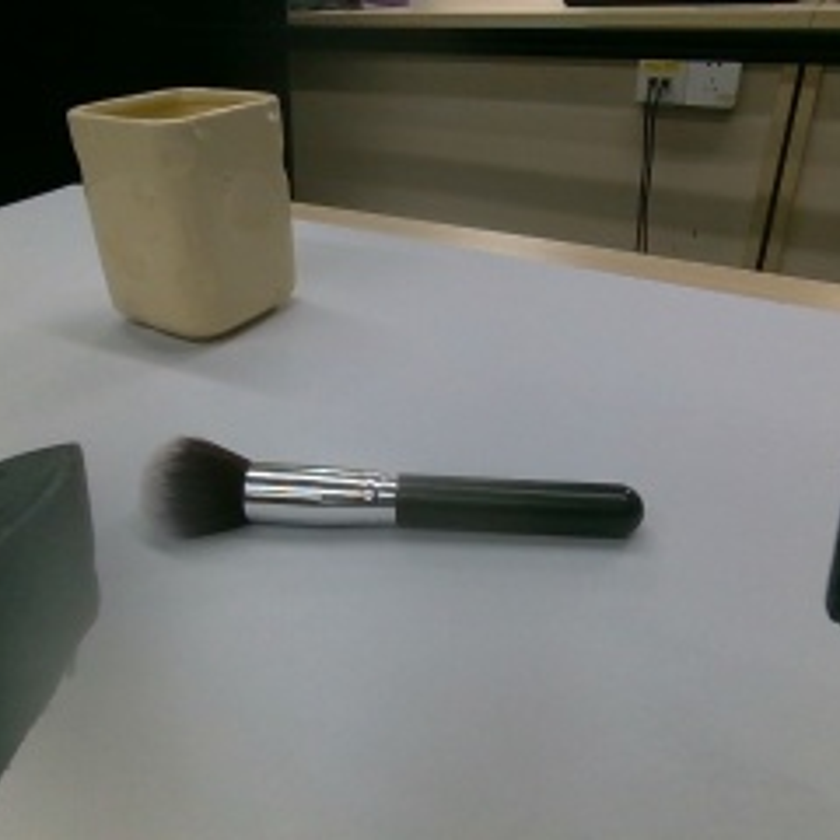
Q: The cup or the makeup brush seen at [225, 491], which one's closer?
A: The makeup brush
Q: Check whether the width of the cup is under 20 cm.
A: Yes
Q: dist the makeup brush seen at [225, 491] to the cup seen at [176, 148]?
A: 17.0 cm
